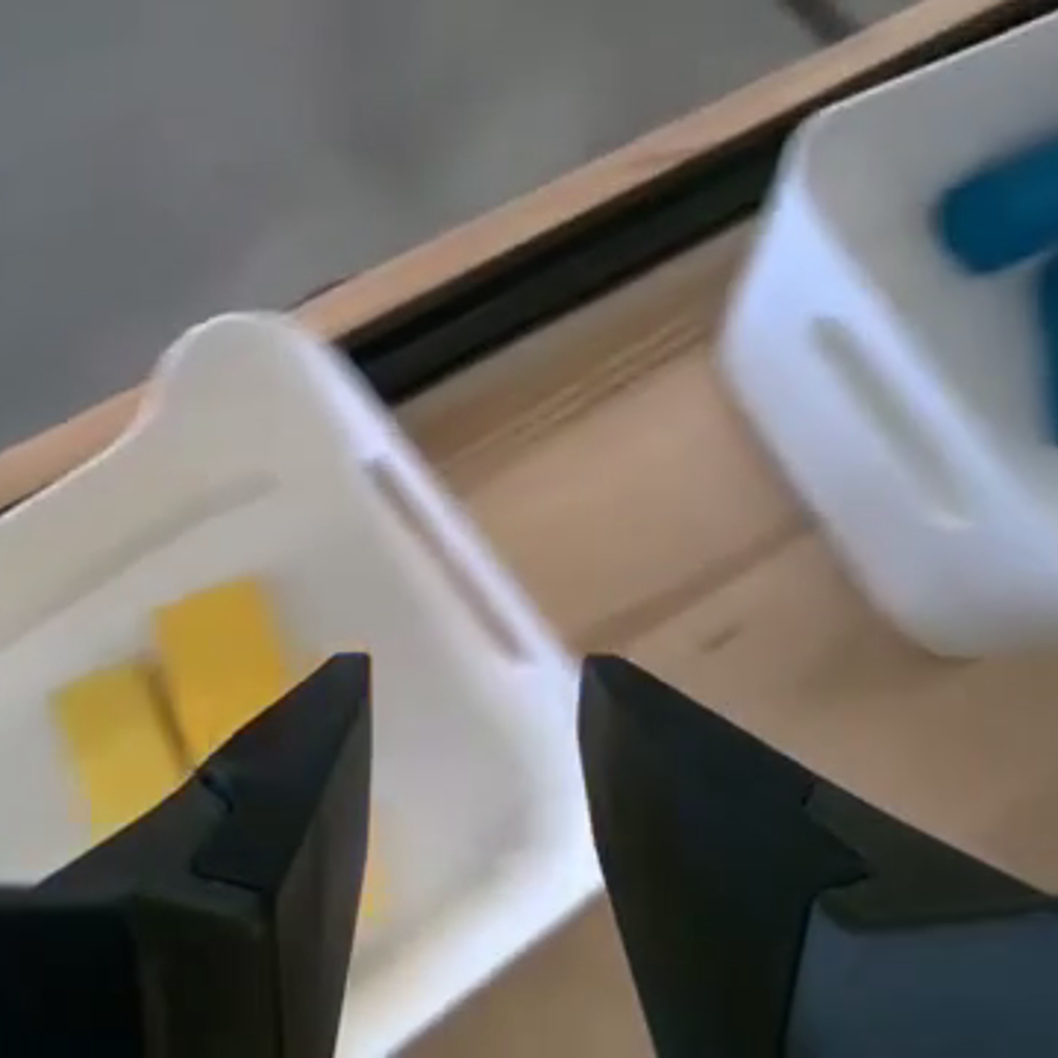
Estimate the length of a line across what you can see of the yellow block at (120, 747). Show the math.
Actual size ~ 2.5 cm
Edge pixels: (74, 763), (169, 732)
Size in pixels = sqrt((169 - 74)**2 + (763 - 732)**2) = 100 px
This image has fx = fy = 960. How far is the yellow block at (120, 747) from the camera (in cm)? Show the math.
Depth = focal length * actual size / size in pixels = 960 * 2.5 / 100 = 24.0 cm
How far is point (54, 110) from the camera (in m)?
1.409
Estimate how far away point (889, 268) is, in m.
0.300
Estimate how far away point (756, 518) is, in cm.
27.8
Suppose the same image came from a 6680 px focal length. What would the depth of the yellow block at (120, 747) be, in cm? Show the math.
Depth = focal length * actual size / size in pixels = 6680 * 2.5 / 100 = 167.0 cm
